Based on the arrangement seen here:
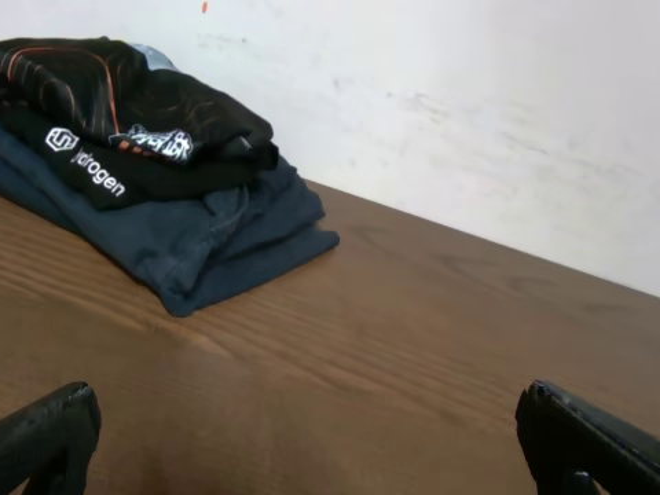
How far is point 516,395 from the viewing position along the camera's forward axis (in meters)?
0.380

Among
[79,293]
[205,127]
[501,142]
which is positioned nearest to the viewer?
[79,293]

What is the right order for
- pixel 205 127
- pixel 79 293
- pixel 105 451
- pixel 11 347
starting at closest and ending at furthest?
pixel 105 451 → pixel 11 347 → pixel 79 293 → pixel 205 127

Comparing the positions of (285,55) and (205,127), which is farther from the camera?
(285,55)

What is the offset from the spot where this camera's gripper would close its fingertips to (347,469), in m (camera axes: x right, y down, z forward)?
(0.015, 0.101, 0.176)

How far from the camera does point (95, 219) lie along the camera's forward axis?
0.321 m

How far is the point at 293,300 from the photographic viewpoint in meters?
0.387

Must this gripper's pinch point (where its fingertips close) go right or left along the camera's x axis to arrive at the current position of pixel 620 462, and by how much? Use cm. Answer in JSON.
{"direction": "right", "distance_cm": 4.9}

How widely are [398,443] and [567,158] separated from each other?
17.55 inches

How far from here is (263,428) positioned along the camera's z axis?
27.5 centimetres

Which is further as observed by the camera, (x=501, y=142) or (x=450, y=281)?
(x=501, y=142)

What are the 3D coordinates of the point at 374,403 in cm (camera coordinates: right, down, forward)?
(3.2, 11.2, 32.1)

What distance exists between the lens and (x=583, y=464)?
76mm

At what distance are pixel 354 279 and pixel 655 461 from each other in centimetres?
38.0

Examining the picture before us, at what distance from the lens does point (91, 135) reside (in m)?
0.332

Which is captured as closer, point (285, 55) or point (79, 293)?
point (79, 293)

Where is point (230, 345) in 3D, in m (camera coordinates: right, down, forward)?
(-0.072, 0.071, 0.321)

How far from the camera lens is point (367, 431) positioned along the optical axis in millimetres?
300

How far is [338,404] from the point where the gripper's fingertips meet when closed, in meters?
0.227

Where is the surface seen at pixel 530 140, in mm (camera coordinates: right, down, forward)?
(249, -133, 565)

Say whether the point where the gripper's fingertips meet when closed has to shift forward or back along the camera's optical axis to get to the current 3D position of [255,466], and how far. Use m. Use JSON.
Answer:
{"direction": "forward", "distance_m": 0.158}

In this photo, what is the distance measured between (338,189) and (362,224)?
0.089 m

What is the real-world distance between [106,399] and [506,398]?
0.302m

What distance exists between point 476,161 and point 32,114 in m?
0.488

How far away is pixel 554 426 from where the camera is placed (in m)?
0.085

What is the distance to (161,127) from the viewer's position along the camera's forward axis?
0.347 m

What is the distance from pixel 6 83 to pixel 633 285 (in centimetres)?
79.1
